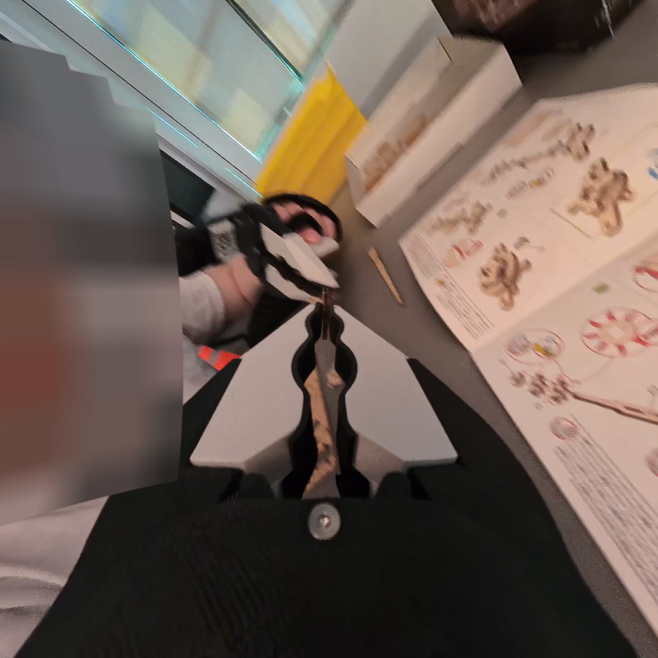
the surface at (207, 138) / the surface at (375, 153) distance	270 cm.
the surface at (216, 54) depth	211 cm.
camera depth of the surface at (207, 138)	242 cm.
